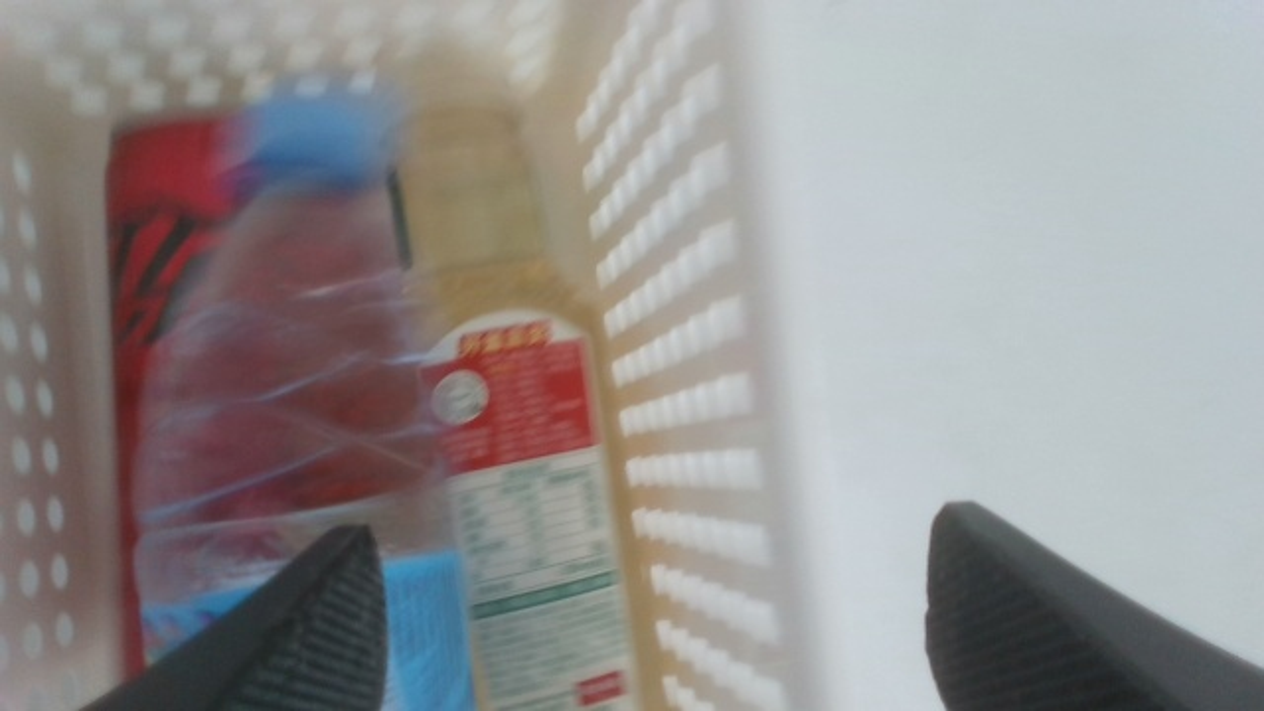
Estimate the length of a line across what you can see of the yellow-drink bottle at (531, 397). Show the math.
Real size ≈ 4.4 cm
Edge pixels: (434, 414), (603, 385)
Size in the image = √((603 − 434)² + (414 − 385)²) = 171 px
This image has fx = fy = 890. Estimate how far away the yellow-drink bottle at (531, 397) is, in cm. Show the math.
Depth = focal length × real size ÷ size in the image = 890 × 4.4 ÷ 171 = 22.9 cm
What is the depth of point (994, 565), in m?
0.10
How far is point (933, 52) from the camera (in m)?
0.34
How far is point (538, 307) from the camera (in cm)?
23.2
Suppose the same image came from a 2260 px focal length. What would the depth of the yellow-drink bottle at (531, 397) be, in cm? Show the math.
Depth = focal length × real size ÷ size in the image = 2260 × 4.4 ÷ 171 = 58.2 cm
